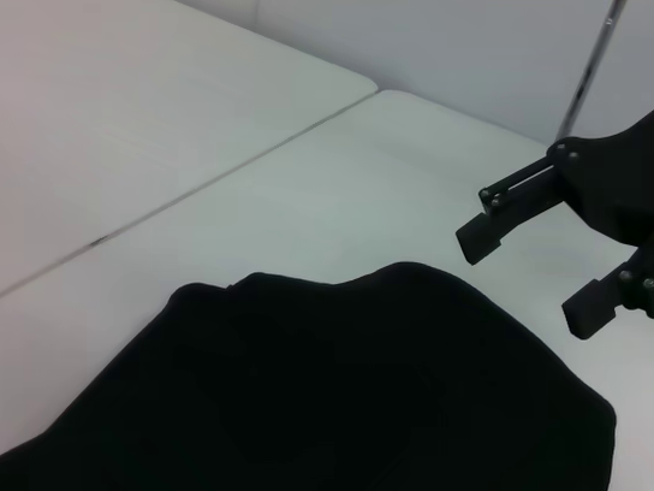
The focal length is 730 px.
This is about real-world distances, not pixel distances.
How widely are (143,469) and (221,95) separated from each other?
0.460 meters

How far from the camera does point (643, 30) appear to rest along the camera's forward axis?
72.0 cm

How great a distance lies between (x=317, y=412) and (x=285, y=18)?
62.1 cm

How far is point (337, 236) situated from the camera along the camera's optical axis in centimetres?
52.7

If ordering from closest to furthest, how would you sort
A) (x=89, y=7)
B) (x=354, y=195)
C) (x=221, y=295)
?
(x=221, y=295) → (x=354, y=195) → (x=89, y=7)

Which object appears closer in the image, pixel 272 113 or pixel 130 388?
pixel 130 388

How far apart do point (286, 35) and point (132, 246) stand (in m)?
0.493

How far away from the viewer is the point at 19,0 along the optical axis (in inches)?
31.13

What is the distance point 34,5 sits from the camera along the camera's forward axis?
787mm

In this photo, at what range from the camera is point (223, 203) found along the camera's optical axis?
1.740 ft

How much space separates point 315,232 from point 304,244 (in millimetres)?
21

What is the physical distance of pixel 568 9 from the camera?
0.739 m

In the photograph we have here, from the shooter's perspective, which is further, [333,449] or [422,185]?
[422,185]

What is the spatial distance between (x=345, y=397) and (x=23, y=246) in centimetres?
21.3

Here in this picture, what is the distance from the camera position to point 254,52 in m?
0.832

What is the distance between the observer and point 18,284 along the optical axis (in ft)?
1.330

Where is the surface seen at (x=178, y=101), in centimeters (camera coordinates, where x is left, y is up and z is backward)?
(13.4, 13.0, -66.6)

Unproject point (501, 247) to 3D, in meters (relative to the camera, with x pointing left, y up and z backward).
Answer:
(-0.135, -0.001, -0.569)

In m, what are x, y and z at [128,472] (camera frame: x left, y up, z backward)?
(0.083, -0.095, -0.306)

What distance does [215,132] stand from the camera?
62.9cm

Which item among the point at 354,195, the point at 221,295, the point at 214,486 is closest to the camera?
the point at 214,486

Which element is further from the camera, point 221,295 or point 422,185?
point 422,185

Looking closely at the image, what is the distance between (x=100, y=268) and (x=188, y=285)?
0.188 ft
